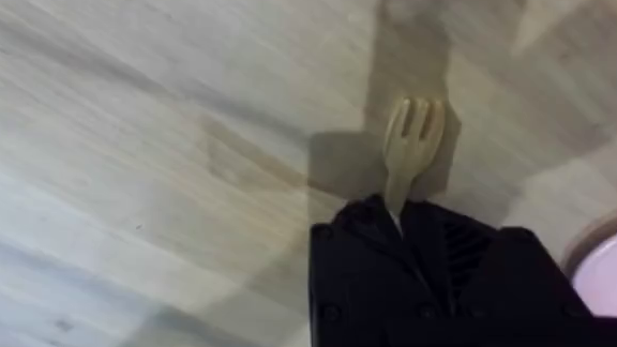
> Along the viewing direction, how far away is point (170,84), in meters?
~0.174m
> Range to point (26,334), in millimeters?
~273mm
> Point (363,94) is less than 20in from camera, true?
Yep
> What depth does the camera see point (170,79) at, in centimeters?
~17.3cm
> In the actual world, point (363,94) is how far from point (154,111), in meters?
~0.096m
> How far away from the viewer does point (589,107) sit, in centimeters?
~18.0cm
